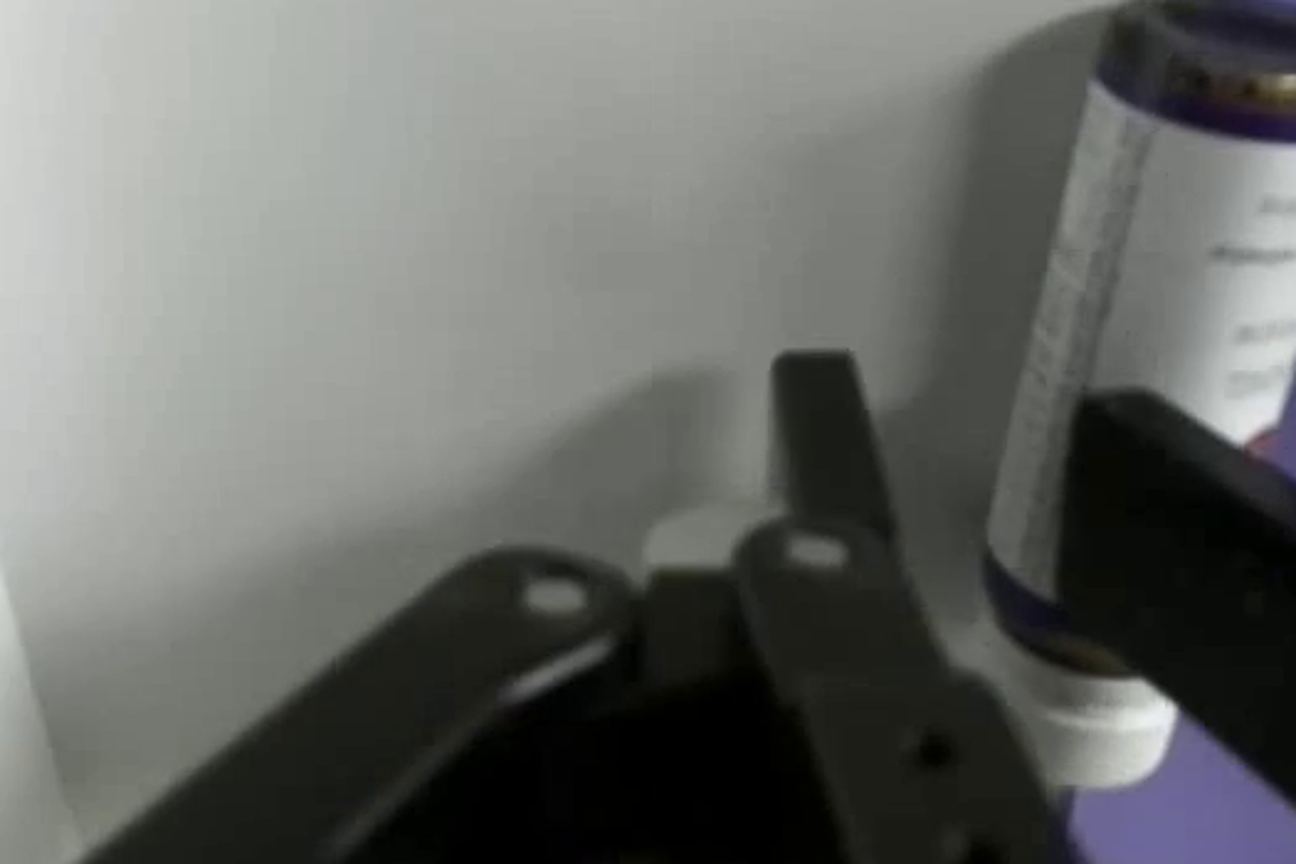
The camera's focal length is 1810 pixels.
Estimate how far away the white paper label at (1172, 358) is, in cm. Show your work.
Real size ≈ 2.3 cm
Edges: (1037, 327), (1289, 386)
Apparent size = √((1289 - 1037)² + (386 - 327)²) = 259 px
Distance from the camera = focal length × real size / apparent size = 1810 × 2.3 / 259 = 16.1 cm
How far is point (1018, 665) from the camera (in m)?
0.106
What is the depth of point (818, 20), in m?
0.171
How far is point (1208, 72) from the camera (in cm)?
15.4
